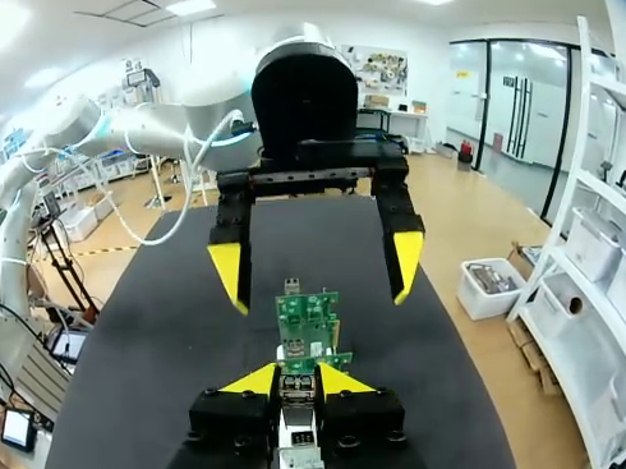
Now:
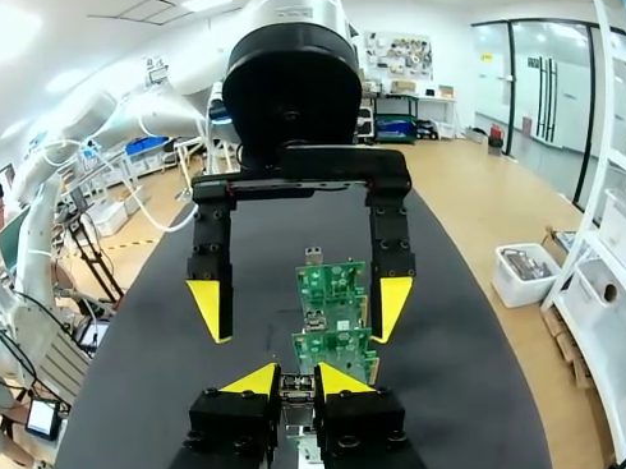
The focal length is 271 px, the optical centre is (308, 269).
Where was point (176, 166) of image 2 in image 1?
[147, 173]
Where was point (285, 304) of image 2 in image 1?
[261, 323]
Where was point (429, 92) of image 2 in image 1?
[402, 107]
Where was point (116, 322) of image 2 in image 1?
[96, 332]
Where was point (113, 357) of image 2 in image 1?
[94, 367]
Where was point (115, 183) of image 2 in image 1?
[86, 186]
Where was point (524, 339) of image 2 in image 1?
[490, 349]
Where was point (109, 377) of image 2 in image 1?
[90, 390]
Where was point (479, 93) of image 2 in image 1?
[452, 110]
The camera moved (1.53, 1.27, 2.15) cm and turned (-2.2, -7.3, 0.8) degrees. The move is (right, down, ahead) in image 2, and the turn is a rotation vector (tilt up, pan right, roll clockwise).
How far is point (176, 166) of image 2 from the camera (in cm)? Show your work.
In image 1: (147, 173)
Lens distortion: too large to triangulate
Depth ≈ 393.6 cm
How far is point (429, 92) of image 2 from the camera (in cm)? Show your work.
In image 1: (402, 107)
Lens distortion: too large to triangulate
Depth ≈ 333.2 cm
